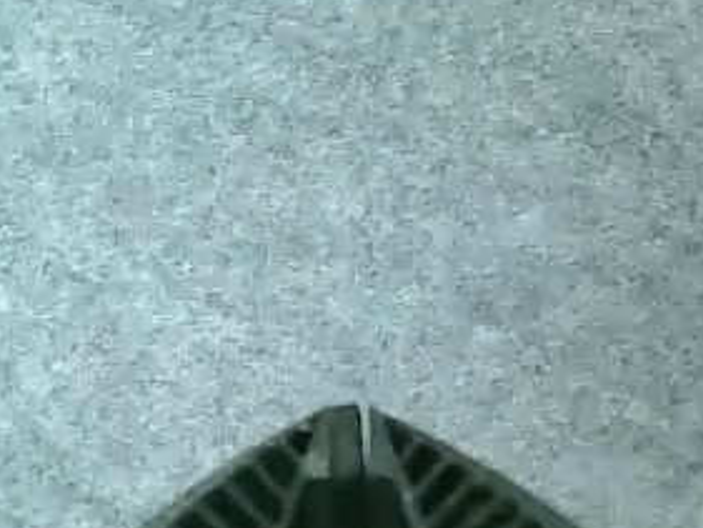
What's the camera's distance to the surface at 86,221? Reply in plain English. In this image, the depth of the surface at 86,221 is roughly 31.2 cm.
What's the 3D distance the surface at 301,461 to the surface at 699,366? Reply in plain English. Going straight from the surface at 301,461 to the surface at 699,366 covers 17.7 cm.
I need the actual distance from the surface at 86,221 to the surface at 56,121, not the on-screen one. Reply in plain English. From the surface at 86,221 to the surface at 56,121 it is 2.9 cm.
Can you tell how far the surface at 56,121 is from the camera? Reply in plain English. The estimated depth of the surface at 56,121 from the camera is 31.7 cm.
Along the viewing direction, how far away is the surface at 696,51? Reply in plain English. The distance from the camera to the surface at 696,51 is 28.3 cm.
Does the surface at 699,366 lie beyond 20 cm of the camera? yep
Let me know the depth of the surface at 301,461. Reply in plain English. The distance between the lens and the surface at 301,461 is 12.5 cm.
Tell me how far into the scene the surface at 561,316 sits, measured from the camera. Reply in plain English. In this image, the depth of the surface at 561,316 is roughly 28.4 cm.
